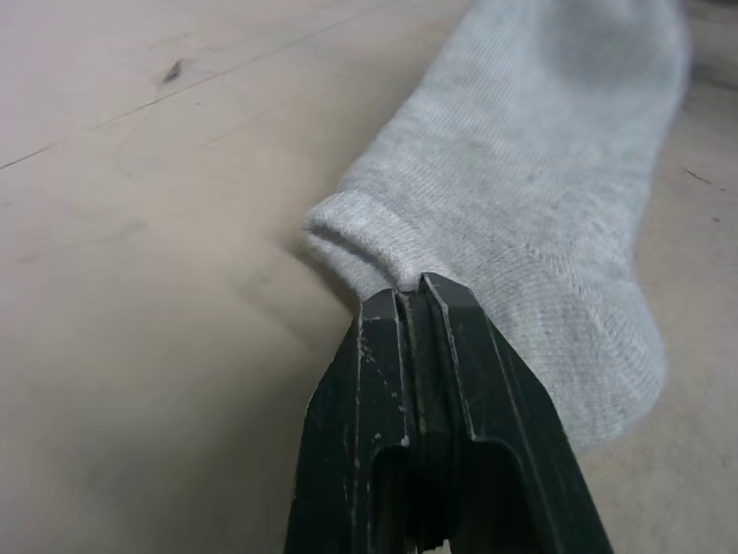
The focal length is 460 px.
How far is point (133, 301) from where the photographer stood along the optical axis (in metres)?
0.119

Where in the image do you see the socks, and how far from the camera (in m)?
(506, 172), 0.129 m

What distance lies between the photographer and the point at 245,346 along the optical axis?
0.109m

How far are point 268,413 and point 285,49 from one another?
0.200 meters

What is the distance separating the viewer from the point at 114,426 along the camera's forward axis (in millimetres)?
96

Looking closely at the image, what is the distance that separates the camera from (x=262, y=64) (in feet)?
0.725

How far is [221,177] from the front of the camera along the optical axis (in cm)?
15.6

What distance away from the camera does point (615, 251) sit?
0.114 meters

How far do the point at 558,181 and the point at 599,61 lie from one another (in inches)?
2.03

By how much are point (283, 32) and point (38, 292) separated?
0.192 m

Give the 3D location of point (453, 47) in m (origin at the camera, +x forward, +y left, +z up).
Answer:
(0.147, -0.027, 0.074)

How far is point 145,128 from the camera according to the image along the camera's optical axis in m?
0.179

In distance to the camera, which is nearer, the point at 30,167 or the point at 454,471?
the point at 454,471

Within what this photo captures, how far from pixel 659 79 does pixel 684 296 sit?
0.243 feet

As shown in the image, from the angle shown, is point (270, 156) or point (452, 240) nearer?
point (452, 240)

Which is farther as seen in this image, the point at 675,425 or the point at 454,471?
the point at 675,425

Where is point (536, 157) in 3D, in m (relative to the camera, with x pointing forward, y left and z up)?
(0.135, -0.050, 0.035)

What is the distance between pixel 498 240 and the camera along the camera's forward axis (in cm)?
11.2
